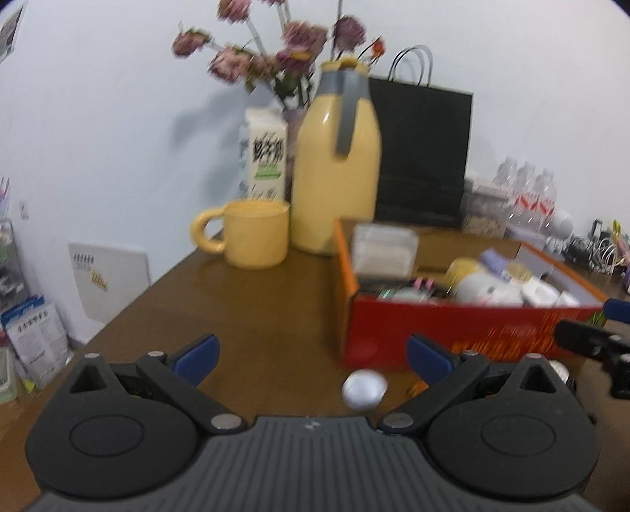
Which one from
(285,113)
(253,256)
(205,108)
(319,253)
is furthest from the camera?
(205,108)

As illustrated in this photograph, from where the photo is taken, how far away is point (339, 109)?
38.4 cm

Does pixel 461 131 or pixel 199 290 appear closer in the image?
pixel 199 290

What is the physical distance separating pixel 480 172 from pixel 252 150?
53.3 cm

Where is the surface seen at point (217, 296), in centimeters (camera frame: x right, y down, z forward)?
(-10.8, 3.8, 32.0)

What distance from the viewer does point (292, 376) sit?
21.6 cm

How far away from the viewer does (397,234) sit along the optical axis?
37.5cm

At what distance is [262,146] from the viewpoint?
0.488m

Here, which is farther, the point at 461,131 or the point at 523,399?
the point at 461,131

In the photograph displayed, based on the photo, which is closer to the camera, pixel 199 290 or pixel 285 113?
pixel 199 290

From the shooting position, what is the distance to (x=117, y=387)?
65mm

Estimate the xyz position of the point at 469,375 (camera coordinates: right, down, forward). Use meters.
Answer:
(0.049, 0.035, 0.078)

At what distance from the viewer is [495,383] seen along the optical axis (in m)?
0.079

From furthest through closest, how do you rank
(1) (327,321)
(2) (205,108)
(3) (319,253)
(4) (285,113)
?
1. (2) (205,108)
2. (4) (285,113)
3. (3) (319,253)
4. (1) (327,321)

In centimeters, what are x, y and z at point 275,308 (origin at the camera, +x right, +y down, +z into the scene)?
(-4.1, 4.8, 30.7)

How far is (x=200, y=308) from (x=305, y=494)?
0.914 feet

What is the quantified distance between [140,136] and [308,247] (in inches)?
24.37

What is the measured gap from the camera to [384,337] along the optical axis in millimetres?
203

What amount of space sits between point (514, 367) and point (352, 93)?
0.364 m

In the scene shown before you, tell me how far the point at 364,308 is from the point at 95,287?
1.088 m

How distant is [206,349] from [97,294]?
42.88 inches

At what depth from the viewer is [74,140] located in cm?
68.4

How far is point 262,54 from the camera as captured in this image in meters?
0.462
